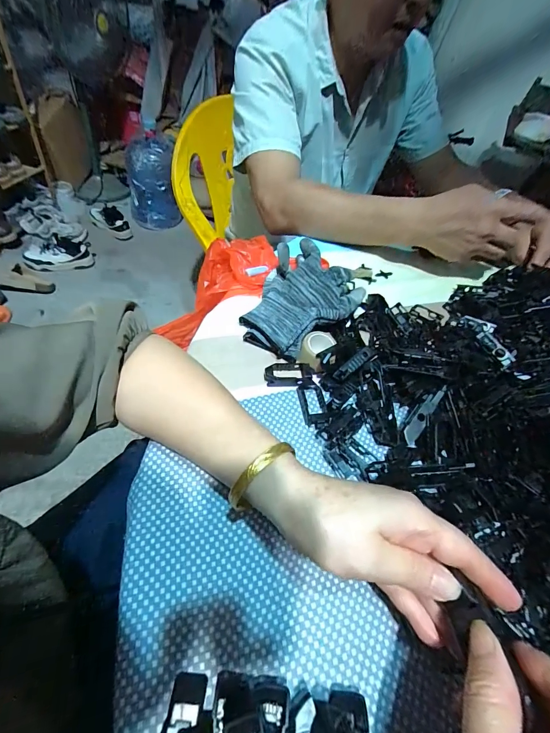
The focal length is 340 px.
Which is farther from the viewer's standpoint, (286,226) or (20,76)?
(20,76)

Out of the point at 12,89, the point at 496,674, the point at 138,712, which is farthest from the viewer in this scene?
the point at 12,89

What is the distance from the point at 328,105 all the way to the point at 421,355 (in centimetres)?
56.4

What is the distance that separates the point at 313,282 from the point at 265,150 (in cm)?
33.8

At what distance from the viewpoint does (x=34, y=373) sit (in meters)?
0.225

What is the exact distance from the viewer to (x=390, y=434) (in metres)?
0.315

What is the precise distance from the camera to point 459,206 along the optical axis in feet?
1.407

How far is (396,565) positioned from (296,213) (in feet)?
1.655

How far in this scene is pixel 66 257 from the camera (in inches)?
65.61

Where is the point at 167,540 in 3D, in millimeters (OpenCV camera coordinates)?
(-76, 124, 240)

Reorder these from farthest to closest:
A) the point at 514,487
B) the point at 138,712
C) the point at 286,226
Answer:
the point at 286,226
the point at 514,487
the point at 138,712

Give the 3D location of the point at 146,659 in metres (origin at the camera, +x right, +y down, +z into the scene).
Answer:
(-0.076, 0.173, 0.198)

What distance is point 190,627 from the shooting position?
0.688ft

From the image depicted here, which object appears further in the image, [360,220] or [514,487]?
[360,220]

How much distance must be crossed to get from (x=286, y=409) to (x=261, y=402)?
0.025 m

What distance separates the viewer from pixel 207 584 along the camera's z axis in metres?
0.225

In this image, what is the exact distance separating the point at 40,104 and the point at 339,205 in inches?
85.88

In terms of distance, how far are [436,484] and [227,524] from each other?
6.71 inches

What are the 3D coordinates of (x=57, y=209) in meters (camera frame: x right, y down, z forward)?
(-1.210, -0.872, 1.867)

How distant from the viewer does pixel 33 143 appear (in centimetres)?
186.7

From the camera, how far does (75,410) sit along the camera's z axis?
0.244 metres

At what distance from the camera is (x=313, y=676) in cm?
20.3

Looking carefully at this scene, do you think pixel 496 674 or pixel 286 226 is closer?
pixel 496 674
